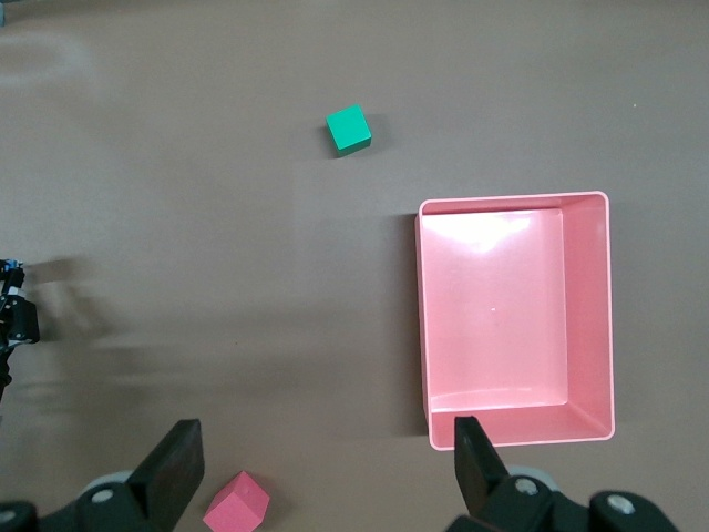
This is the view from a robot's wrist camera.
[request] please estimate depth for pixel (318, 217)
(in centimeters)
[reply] 63.6
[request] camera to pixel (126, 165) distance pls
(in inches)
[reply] 24.8
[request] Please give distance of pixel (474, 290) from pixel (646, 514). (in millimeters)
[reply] 564
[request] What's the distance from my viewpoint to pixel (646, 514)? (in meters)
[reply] 0.091
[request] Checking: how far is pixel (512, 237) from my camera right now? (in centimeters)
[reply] 64.0
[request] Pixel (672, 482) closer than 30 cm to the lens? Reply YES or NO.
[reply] NO.
